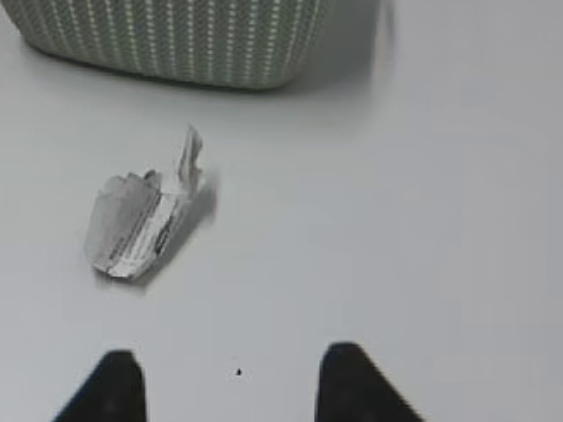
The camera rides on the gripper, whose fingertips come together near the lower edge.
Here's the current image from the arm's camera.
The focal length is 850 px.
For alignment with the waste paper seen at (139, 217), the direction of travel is left.
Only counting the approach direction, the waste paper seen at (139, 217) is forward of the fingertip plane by twenty-seven centimetres.
